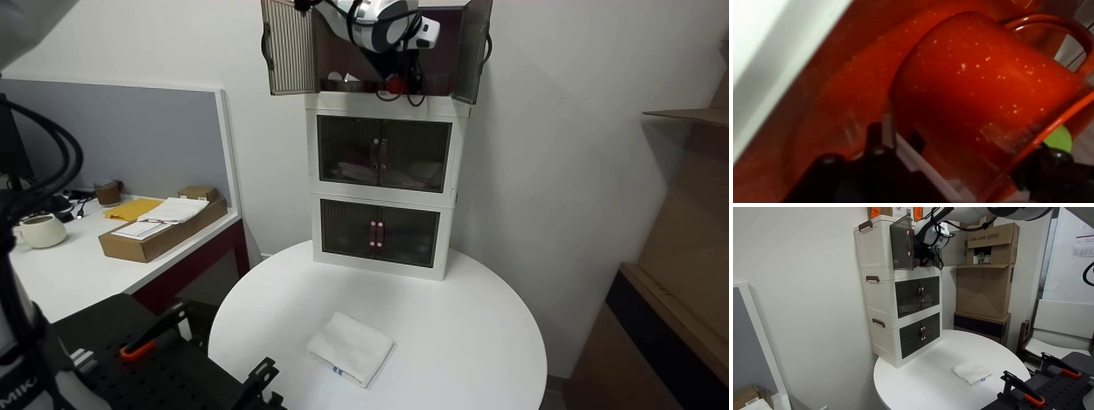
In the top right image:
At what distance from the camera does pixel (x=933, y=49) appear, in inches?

6.4 in

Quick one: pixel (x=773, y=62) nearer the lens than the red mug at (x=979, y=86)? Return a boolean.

true

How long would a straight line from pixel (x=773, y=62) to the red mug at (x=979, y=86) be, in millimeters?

95 mm

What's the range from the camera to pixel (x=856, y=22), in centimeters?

12.5 cm

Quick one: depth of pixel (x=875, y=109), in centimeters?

18.4 cm

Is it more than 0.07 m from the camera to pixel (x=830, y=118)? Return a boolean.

true

